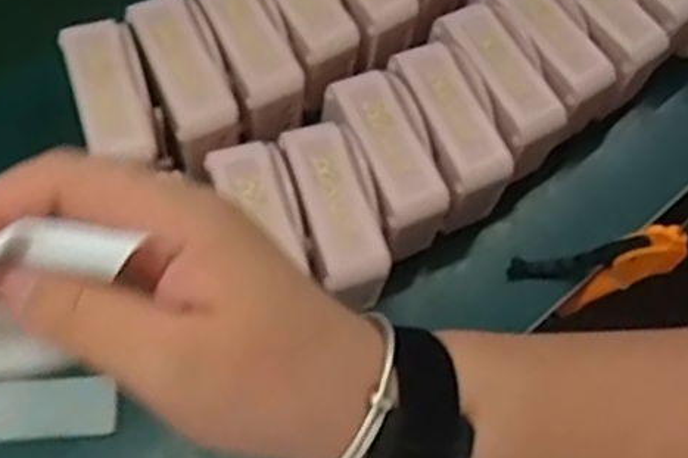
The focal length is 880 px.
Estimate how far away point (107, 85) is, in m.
0.631
